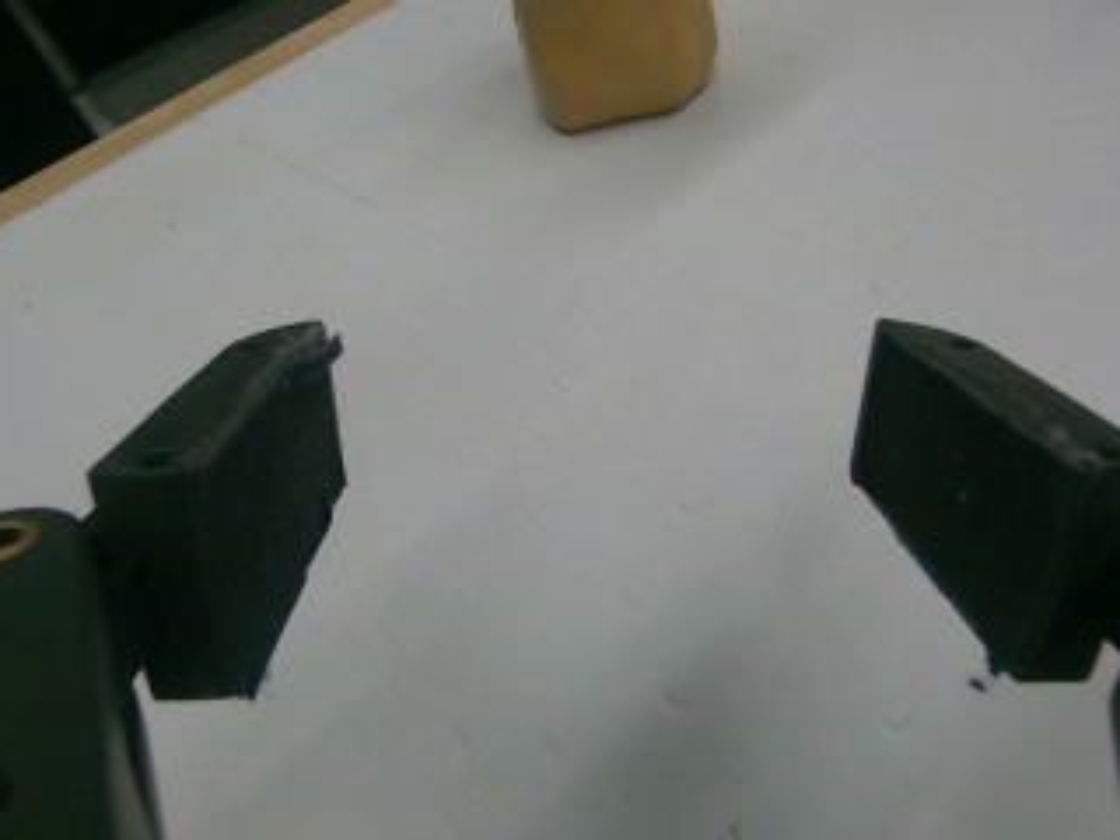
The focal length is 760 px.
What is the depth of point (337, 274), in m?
0.309
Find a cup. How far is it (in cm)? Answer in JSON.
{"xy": [614, 61], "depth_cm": 31.3}
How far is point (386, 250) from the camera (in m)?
0.315
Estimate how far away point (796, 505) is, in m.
0.204
